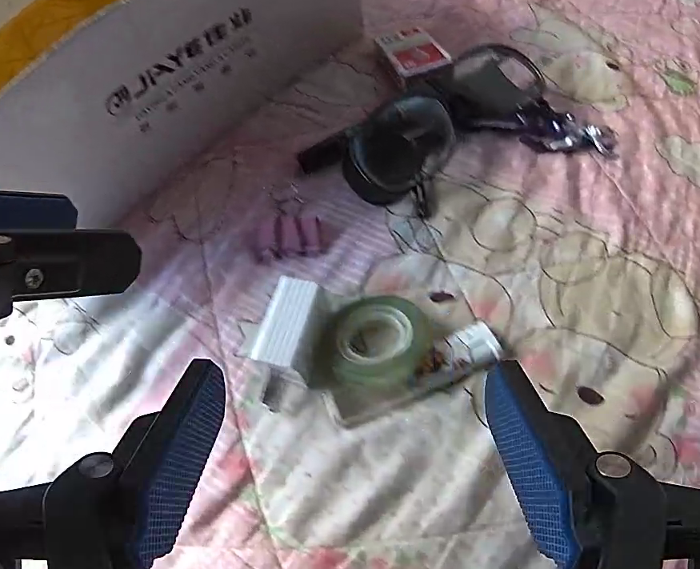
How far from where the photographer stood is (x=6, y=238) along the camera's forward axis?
0.320 ft

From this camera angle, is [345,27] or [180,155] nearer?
[180,155]

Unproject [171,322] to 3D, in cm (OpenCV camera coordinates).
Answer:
(-9.3, 2.1, 24.7)

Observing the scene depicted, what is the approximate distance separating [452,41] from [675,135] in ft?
0.593

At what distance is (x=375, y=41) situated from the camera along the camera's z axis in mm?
328

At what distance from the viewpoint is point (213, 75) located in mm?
273

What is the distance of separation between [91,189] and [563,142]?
28.3 centimetres

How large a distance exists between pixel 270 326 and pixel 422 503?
0.100m

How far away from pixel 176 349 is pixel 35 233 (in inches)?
5.47

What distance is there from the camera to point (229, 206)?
281mm

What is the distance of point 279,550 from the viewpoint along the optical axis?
0.186 meters

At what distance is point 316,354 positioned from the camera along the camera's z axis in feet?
0.727

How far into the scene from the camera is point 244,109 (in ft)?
1.027

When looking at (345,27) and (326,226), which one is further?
(345,27)

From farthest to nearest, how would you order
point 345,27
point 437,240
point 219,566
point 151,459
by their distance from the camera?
point 345,27
point 437,240
point 219,566
point 151,459

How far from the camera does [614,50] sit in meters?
0.317

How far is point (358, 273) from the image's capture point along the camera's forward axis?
24.9cm

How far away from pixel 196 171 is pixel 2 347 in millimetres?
172

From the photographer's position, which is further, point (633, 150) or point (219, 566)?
point (633, 150)

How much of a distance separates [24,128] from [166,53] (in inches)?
3.52

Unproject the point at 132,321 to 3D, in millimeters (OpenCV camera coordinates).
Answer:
(-118, 22, 249)

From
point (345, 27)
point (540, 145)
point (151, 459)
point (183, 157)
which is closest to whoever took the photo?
point (151, 459)

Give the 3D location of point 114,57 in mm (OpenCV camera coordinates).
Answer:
(-124, -115, 214)
